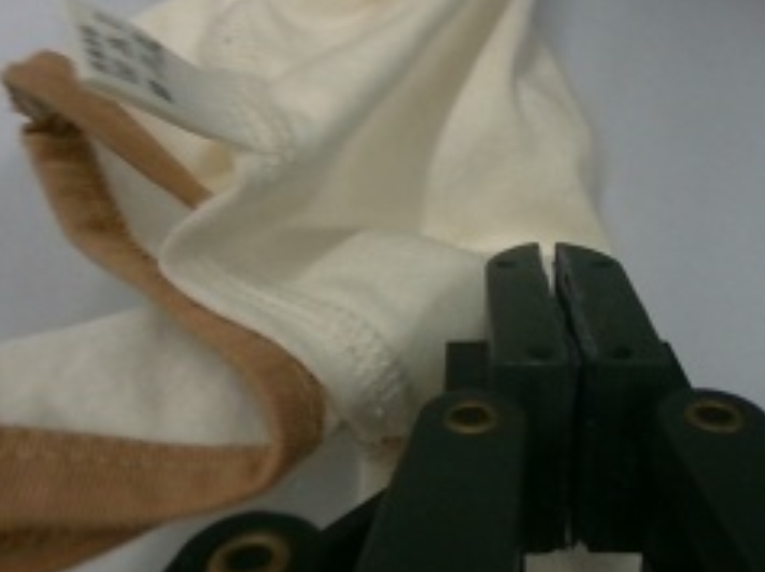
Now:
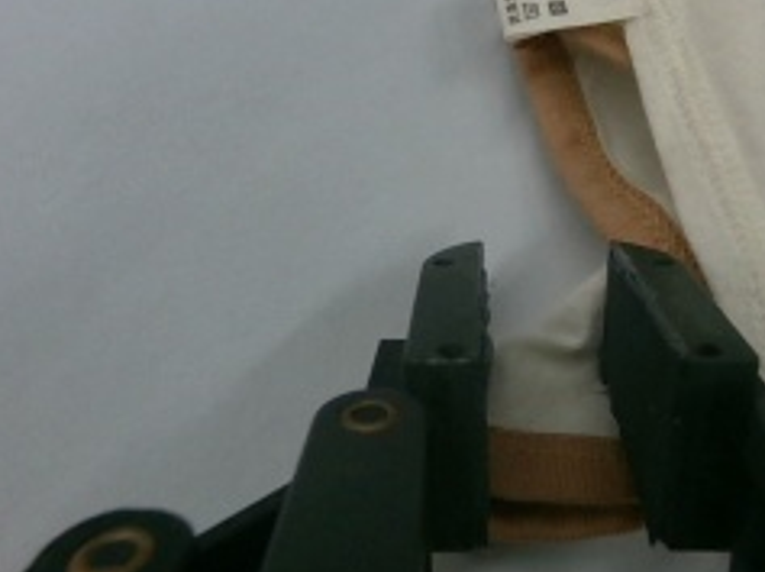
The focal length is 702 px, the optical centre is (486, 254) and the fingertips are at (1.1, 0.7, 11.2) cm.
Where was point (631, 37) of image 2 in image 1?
[240, 165]
